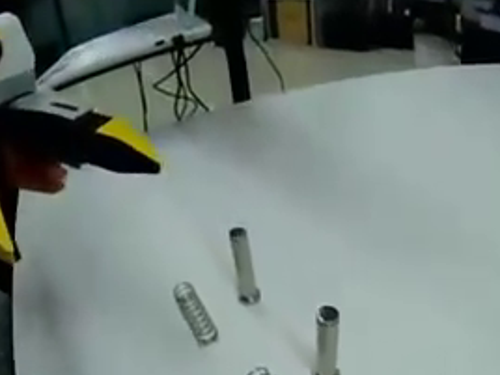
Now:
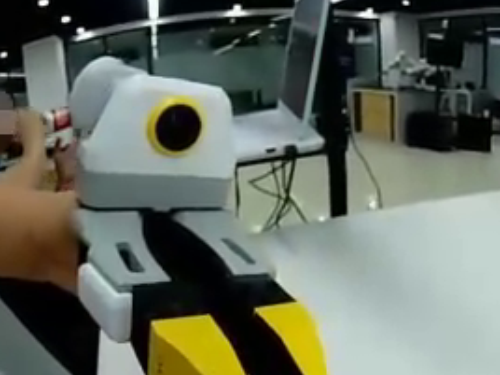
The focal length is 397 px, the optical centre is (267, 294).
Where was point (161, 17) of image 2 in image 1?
out of view
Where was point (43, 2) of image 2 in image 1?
out of view
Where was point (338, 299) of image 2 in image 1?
[238, 173]
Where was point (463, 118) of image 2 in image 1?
[382, 17]
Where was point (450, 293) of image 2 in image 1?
[352, 158]
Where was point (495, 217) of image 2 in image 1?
[403, 93]
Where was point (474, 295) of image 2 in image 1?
[377, 158]
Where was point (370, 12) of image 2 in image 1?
out of view
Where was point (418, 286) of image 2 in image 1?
[319, 154]
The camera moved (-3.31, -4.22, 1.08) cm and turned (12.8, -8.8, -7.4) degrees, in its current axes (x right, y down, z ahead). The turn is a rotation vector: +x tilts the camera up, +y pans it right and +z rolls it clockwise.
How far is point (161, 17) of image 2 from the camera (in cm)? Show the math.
In image 1: out of view, so can't triangulate
Depth: about 450.3 cm
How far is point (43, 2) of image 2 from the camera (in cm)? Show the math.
In image 1: out of view, so can't triangulate
Depth: about 337.8 cm
